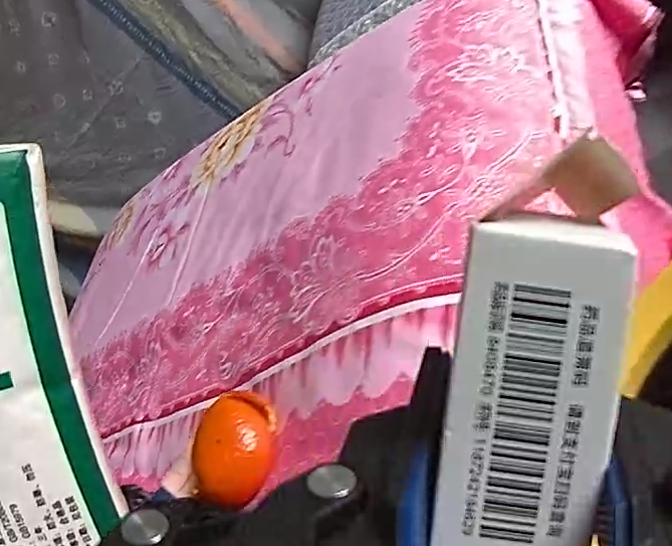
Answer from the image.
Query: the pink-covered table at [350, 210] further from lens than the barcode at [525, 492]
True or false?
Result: True.
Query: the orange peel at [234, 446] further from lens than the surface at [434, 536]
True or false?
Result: True.
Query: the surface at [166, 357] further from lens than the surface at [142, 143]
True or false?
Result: False.
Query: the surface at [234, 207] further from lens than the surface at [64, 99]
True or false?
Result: False.
